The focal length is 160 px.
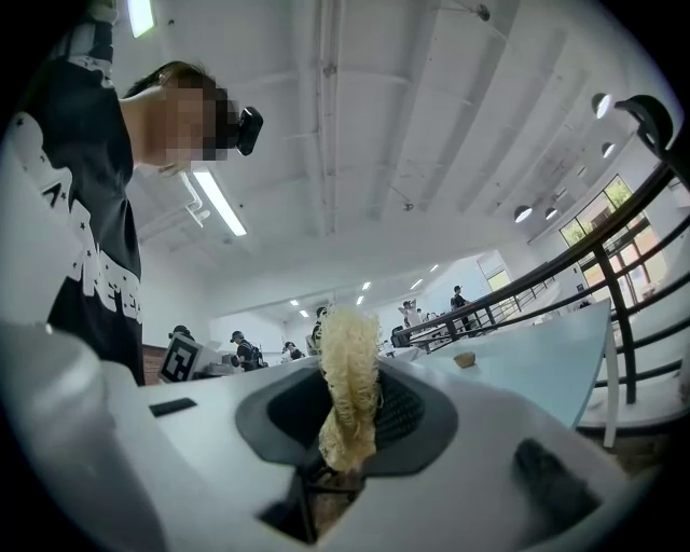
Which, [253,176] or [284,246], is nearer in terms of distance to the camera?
[253,176]

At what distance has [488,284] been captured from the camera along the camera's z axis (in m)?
4.82

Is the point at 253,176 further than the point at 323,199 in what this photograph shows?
No

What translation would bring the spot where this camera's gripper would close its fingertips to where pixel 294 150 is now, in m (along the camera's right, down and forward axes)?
(-0.717, -1.800, 1.755)

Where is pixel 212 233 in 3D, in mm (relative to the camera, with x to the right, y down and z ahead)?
(-2329, -763, 2314)

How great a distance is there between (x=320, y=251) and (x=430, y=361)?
291.2cm

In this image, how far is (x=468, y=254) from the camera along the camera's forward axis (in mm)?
3981

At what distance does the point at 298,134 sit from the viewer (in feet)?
5.46

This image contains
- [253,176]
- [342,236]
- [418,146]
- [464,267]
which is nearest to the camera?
[253,176]

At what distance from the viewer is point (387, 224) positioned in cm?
385.4

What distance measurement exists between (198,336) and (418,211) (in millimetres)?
5648

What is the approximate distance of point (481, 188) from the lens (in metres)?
3.34

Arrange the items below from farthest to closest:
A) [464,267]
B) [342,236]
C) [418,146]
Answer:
[464,267], [342,236], [418,146]

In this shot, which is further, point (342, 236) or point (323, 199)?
point (342, 236)

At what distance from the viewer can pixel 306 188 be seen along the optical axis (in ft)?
8.09

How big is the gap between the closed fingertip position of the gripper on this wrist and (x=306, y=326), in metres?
5.82

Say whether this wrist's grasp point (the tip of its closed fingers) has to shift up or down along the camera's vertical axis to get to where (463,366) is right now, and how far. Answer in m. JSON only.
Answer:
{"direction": "down", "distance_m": 0.350}

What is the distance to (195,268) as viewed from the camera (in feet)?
8.10

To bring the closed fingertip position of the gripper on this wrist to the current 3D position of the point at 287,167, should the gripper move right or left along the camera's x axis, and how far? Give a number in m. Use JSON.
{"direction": "left", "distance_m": 0.871}

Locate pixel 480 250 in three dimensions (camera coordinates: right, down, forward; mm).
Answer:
(3918, -793, 4033)

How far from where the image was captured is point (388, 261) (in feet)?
11.64

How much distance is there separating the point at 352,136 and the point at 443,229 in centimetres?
340.6

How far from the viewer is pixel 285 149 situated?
179.7 centimetres

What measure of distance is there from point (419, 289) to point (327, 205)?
489.1 cm

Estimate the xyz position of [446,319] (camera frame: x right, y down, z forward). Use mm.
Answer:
(1010, 430, 1493)

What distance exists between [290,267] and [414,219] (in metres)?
3.33

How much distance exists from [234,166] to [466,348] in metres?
3.13
